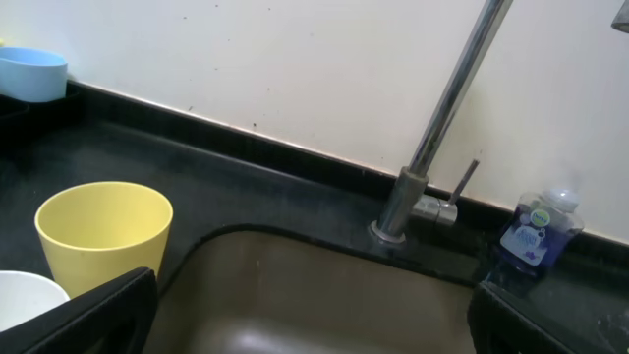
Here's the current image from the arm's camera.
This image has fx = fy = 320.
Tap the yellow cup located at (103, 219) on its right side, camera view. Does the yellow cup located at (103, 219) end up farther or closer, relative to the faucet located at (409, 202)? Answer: farther
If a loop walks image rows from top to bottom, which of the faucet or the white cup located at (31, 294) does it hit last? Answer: the white cup
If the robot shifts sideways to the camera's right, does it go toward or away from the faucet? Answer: toward
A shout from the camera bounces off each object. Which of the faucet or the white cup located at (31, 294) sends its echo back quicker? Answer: the white cup
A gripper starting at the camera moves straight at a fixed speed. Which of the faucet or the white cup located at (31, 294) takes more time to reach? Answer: the faucet
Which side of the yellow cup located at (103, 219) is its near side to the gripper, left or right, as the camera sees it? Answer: right
